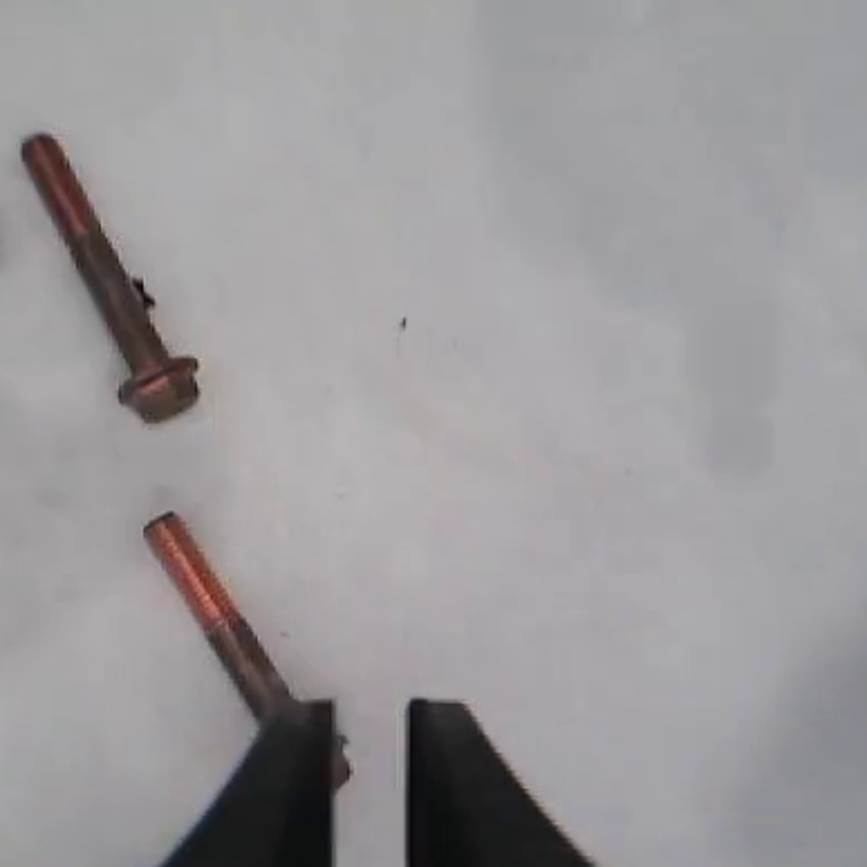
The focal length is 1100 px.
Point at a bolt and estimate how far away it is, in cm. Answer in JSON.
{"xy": [160, 390], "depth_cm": 25.3}
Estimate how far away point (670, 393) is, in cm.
34.1
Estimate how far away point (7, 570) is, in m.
0.237
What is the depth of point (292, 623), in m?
0.263
